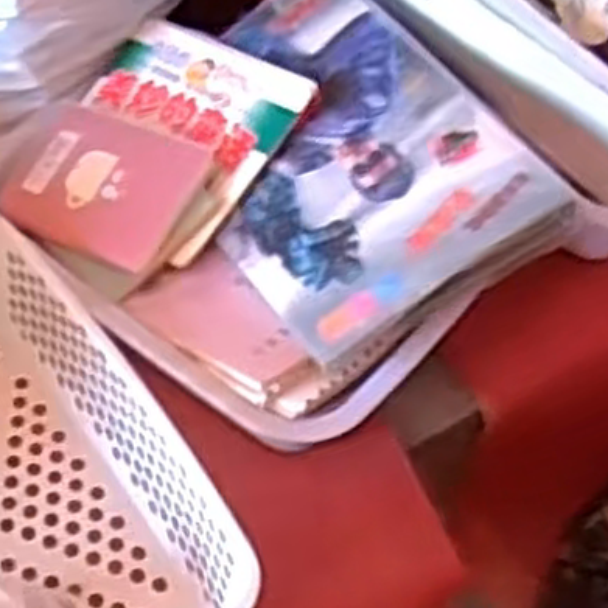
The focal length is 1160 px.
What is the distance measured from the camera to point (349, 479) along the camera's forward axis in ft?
2.235

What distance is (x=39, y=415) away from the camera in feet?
2.269

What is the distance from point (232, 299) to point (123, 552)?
158mm

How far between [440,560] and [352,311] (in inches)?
6.48

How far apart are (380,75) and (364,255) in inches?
4.99

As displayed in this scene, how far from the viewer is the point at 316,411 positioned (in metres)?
0.630

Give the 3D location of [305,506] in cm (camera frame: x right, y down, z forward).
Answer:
(0.1, 11.8, 67.1)

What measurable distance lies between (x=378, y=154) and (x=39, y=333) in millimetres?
228

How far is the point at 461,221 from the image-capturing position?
2.140 feet

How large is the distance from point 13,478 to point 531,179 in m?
0.337

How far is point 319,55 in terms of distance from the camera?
0.729 m

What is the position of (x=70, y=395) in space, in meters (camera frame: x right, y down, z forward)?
(-0.141, 0.055, 0.689)

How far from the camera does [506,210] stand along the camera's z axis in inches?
25.43

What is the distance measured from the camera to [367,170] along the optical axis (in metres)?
0.675

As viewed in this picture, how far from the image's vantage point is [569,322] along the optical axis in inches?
30.69

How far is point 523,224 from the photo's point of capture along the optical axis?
25.58 inches

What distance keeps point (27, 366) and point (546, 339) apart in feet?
1.106

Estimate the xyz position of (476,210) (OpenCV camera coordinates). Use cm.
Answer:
(9.2, -4.9, 65.1)
